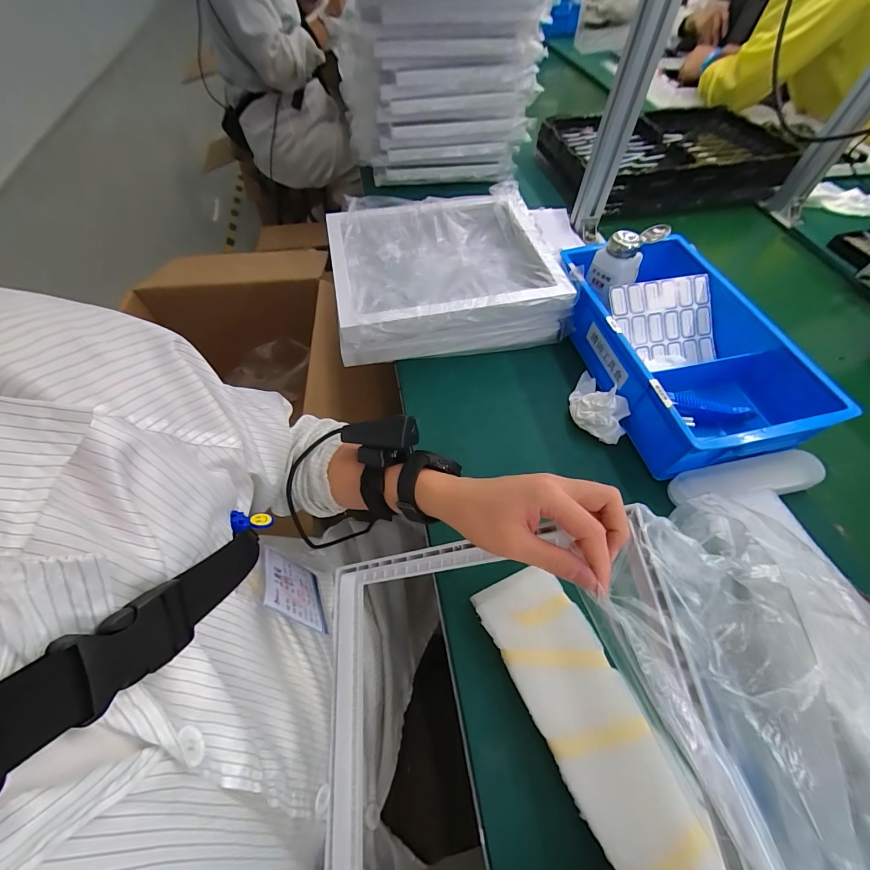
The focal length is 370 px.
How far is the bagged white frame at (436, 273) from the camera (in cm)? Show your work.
Endpoints: (336, 314), (572, 284)
Physical size ~ 37.3 cm
Size in the image = sqrt((572 - 336)**2 + (314 - 284)**2) = 238 px
Depth = focal length * physical size / size in the image = 370 * 37.3 / 238 = 58.0 cm
